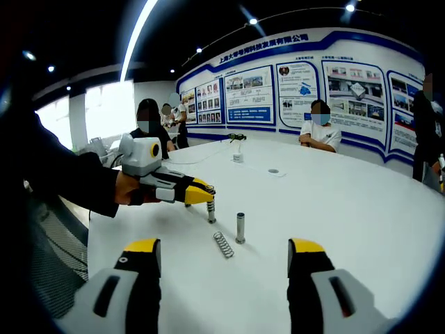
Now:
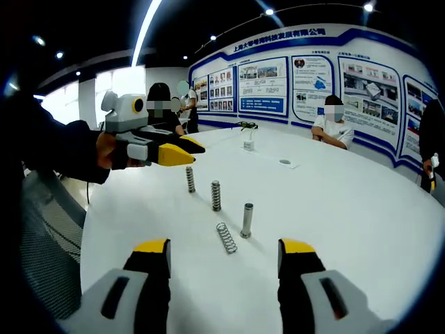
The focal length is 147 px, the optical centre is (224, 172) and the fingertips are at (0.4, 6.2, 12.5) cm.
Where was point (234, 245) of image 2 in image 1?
[230, 250]
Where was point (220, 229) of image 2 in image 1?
[217, 238]
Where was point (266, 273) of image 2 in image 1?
[263, 275]
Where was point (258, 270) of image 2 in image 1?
[255, 272]
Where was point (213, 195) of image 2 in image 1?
[208, 208]
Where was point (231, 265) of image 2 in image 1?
[229, 269]
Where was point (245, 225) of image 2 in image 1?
[238, 232]
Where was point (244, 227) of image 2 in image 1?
[238, 234]
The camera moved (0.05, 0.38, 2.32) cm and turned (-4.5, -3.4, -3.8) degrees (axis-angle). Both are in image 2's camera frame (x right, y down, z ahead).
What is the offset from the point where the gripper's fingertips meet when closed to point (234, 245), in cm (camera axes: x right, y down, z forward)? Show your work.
Same point in image 1: (230, 250)
Lens distortion: small
With the camera's turn undone = (230, 250) rotated by (4.5, 3.4, 3.8) degrees = (234, 236)
Shift in y = 236 - 245 = -9 px, too small to triangulate
Depth by eye ~ 17.9 cm
Right of the camera ~ 1.2 cm
Down from the camera ~ 9.9 cm
From the fingertips = (right, down, depth) - fingertips = (1.2, 9.9, 17.9) - (0.4, 6.2, 12.5) = (0.8, 3.7, 5.4) cm
Between the fingers? no
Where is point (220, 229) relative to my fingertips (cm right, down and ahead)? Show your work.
Same point in image 1: (217, 238)
Lens distortion: small
With the camera's turn undone = (217, 238) rotated by (4.5, 3.4, 3.8) degrees = (222, 224)
Shift in y = 224 - 229 = -5 px, too small to triangulate
Depth by eye ~ 20.5 cm
Right of the camera ~ -0.6 cm
Down from the camera ~ 8.5 cm
From the fingertips = (right, down, depth) - fingertips = (-0.6, 8.5, 20.5) - (0.4, 6.2, 12.5) = (-1.0, 2.3, 8.0) cm
Between the fingers? no
